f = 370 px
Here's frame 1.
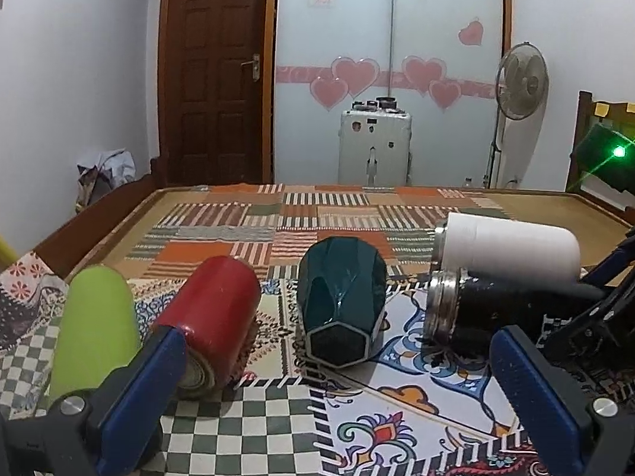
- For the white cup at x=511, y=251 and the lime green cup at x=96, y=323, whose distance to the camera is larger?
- the white cup
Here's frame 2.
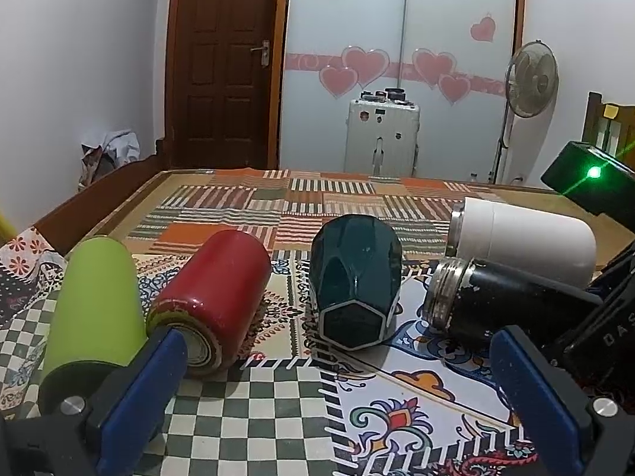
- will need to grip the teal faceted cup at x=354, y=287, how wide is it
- 6.3 cm
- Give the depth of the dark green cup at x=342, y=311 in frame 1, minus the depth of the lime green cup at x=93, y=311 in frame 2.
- 7.3 cm
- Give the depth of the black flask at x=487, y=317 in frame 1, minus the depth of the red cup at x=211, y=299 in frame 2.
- 3.7 cm
